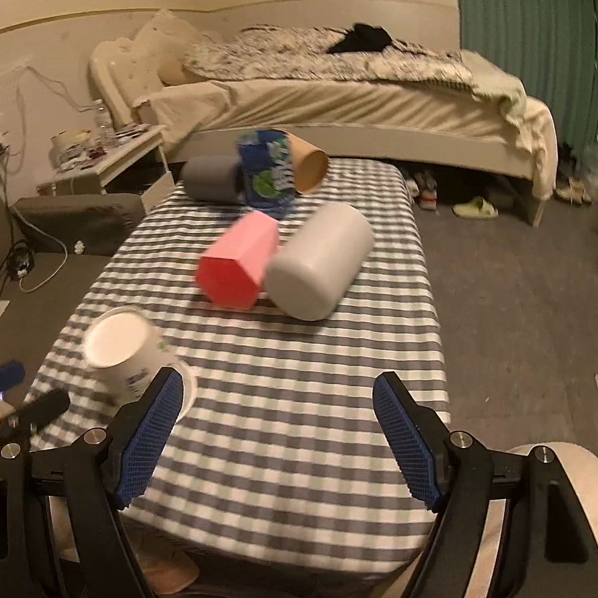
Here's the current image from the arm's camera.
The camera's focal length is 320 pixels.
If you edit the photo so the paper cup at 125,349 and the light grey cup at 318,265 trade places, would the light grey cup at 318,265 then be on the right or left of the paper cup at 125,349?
Left
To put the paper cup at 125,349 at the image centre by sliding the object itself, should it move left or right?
Right
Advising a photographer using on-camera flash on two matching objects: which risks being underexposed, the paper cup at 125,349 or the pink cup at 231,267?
The pink cup
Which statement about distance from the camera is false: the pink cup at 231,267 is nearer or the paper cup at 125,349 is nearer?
The pink cup is nearer
